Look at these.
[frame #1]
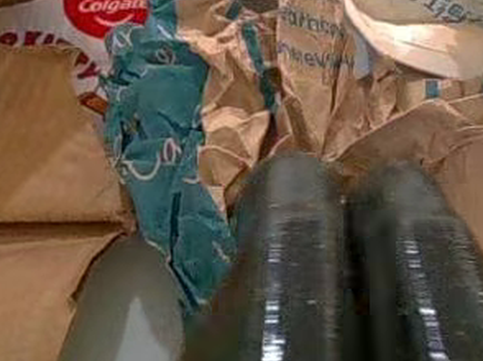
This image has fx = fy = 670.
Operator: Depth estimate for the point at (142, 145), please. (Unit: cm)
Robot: 14.3cm
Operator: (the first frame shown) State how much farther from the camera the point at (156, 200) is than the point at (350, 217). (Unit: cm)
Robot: 5.2cm
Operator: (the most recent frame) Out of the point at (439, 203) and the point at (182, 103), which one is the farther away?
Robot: The point at (182, 103)
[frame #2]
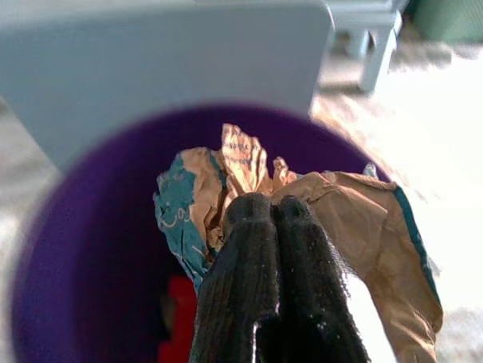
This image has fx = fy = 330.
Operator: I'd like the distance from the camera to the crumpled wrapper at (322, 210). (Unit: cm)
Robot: 11.9cm
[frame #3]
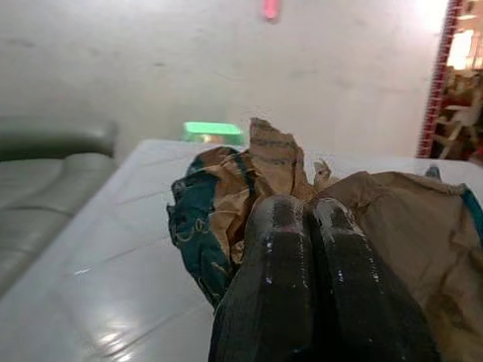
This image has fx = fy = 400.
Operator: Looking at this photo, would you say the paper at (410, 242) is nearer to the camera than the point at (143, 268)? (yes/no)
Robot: Yes
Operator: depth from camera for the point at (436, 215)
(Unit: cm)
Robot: 12.0cm
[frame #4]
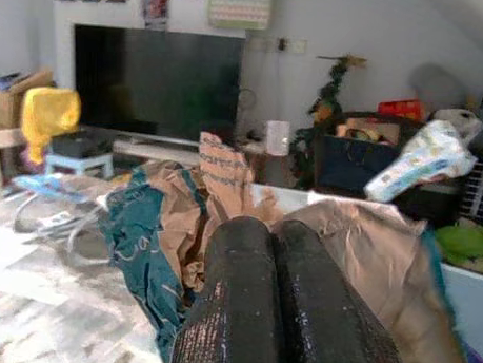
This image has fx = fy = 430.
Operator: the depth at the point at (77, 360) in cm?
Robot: 125.2cm
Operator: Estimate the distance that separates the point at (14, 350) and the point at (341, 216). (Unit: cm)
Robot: 144.0cm
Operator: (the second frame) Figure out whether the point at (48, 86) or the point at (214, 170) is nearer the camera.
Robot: The point at (214, 170)
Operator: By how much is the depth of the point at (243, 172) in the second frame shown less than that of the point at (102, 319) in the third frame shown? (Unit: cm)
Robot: 18.5cm
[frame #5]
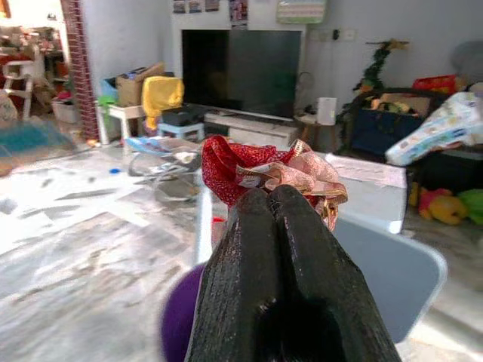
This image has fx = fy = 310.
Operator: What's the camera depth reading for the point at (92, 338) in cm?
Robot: 102.3cm
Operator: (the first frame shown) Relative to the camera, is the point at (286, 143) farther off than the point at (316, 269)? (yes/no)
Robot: Yes
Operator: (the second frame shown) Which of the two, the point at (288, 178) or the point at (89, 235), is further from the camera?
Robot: The point at (89, 235)
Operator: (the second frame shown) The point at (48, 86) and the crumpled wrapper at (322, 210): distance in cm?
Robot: 34.0cm
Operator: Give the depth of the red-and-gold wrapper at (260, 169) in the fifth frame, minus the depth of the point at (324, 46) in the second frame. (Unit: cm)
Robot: -28.7cm
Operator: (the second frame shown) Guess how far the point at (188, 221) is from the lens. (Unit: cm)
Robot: 12.3cm
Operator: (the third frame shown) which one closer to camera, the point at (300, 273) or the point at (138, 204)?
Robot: The point at (300, 273)
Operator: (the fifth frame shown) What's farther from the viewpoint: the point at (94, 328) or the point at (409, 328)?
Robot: The point at (94, 328)
